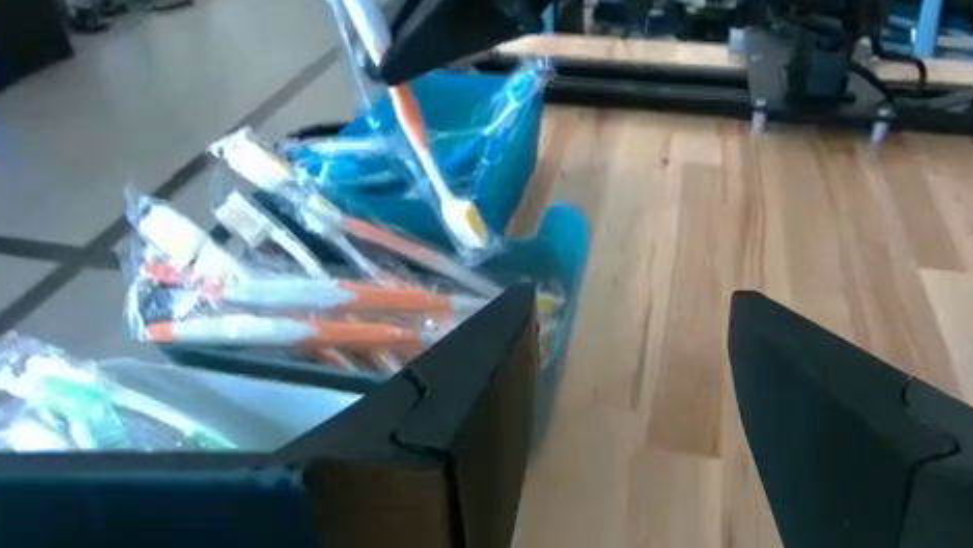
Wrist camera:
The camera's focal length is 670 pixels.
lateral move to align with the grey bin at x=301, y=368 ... 12.4 cm left.
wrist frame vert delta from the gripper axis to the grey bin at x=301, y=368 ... 10.0 cm down.
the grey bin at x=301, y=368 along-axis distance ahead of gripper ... 14.3 cm.
